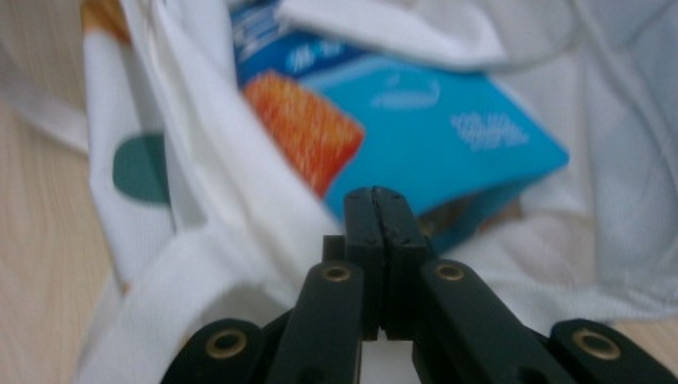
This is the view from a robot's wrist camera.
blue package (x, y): (x=446, y=127)
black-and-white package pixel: not visible
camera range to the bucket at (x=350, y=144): no bucket in this image
